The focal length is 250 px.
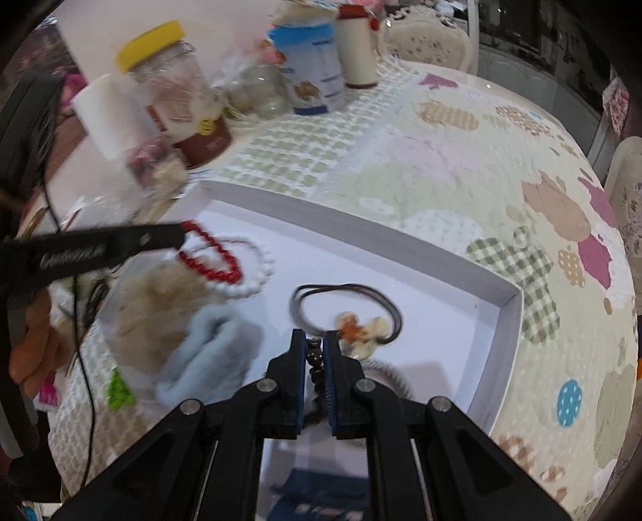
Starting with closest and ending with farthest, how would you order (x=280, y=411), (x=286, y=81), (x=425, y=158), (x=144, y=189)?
(x=280, y=411)
(x=425, y=158)
(x=144, y=189)
(x=286, y=81)

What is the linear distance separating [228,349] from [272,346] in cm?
4.2

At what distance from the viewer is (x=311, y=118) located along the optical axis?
34.4 cm

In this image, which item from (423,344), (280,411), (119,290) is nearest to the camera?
(280,411)

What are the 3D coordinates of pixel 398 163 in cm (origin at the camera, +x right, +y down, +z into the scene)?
(10.2, -12.7, 24.9)

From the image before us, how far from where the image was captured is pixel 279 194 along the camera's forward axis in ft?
0.689

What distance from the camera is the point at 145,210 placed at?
0.288 m

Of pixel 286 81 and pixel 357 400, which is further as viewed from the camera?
pixel 286 81

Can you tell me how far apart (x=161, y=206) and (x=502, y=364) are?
1.364 feet

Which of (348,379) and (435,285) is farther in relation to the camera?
(435,285)

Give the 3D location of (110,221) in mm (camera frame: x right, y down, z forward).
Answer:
(-286, -75, 258)

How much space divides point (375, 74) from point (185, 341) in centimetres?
55.2

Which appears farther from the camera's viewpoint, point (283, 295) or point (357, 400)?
point (283, 295)

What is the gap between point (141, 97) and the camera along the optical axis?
9.14 inches

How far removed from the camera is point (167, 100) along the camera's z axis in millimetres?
240

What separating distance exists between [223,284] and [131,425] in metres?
0.180

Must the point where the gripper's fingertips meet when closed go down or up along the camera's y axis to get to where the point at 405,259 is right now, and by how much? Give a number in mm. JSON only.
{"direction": "up", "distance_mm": 48}

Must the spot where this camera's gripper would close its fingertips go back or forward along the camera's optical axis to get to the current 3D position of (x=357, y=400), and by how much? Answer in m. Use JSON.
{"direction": "back", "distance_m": 0.059}

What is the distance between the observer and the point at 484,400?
0.113 metres

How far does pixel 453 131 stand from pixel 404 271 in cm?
26.1

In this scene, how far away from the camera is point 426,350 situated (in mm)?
151

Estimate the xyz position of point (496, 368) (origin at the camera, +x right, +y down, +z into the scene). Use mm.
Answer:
(123, 62, 118)

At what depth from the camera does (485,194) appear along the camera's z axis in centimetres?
20.6

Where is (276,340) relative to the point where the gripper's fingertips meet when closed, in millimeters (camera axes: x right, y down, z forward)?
(-26, 13, 48)

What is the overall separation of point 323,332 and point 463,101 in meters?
0.503

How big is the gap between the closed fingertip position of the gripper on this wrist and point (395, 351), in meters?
0.065

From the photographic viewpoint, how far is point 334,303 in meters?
0.182
